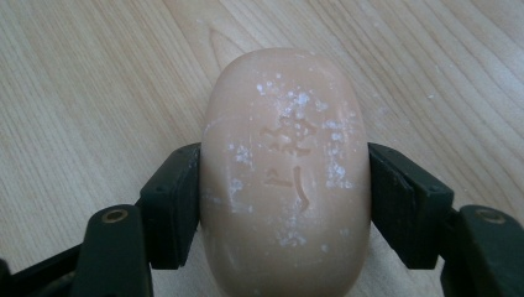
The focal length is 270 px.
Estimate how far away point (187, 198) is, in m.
0.071
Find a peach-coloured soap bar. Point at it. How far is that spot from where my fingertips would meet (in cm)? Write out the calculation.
Where the fingertips would meet: at (282, 164), depth ~ 11.2 cm
Peach-coloured soap bar: at (284, 180), depth ~ 7.0 cm
Forward = object depth - fingertip depth = 7.0 - 11.2 = -4.2 cm
Right of the fingertips ~ -0.3 cm
Down from the fingertips ~ 0.2 cm
Distance = sqrt(forward**2 + right**2 + down**2) = sqrt((-4.2)**2 + (-0.3)**2 + 0.2**2) = 4.2 cm
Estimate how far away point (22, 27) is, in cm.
12.5
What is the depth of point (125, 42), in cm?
12.2
